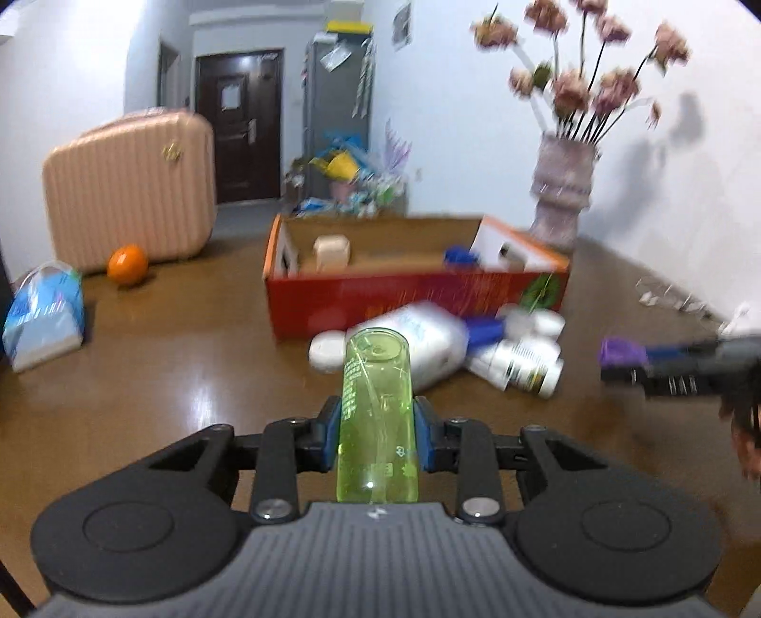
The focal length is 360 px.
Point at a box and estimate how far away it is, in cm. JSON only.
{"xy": [409, 295], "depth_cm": 33.2}
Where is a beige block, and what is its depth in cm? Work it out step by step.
Pixel: (332, 252)
Edges: (314, 254), (350, 250)
Span in pixels = √((350 - 314)² + (254 - 250)²) = 36 px
Physical span ≈ 5.0 cm
Distance = focal length × physical span / span in pixels = 360 × 5.0 / 36 = 50.0 cm
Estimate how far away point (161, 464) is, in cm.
7.0
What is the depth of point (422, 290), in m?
0.33
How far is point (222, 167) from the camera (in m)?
4.06
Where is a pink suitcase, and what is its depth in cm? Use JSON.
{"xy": [129, 190], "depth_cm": 41.8}
